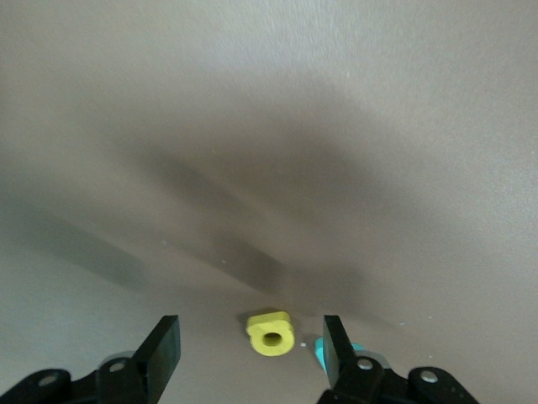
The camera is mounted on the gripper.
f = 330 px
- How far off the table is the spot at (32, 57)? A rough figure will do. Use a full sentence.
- Measured up from the table, the spot at (32, 57) is at 0 mm.
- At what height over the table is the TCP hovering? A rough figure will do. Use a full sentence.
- The tool tip's height over the table is 20 mm.
